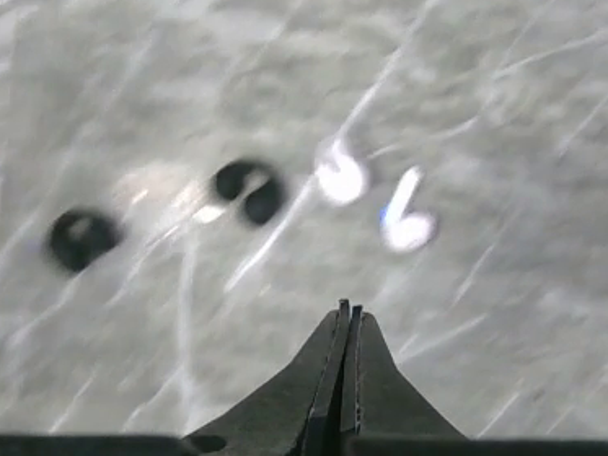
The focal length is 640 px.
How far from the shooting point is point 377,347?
0.12 meters

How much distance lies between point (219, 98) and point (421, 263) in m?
0.10

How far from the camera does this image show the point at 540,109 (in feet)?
0.78

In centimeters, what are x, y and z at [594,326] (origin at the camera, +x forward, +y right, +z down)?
(26.0, 12.3, 4.2)

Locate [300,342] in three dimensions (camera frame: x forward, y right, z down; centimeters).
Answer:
(27.1, -0.1, 4.8)

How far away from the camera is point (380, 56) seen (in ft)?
0.78

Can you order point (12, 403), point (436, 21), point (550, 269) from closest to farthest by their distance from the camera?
point (436, 21) < point (550, 269) < point (12, 403)

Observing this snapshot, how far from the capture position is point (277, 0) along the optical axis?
0.775ft

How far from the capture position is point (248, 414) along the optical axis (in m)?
0.09

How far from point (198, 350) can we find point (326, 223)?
3.07 inches

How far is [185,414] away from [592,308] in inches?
7.12

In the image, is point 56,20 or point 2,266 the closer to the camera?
point 56,20

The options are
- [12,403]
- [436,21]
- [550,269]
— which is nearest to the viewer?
[436,21]

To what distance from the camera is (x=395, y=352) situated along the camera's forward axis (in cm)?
26.9

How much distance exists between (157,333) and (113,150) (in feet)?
0.25

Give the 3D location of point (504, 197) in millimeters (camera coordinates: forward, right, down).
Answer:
(248, 80, -12)

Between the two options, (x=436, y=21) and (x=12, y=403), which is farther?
(x=12, y=403)

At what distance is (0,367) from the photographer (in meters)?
0.28

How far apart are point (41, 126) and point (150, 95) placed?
0.04 metres

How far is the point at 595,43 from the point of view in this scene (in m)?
0.23

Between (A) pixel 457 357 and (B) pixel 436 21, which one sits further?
(A) pixel 457 357

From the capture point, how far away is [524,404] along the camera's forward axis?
27.1 centimetres

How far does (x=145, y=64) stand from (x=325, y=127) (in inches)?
2.75
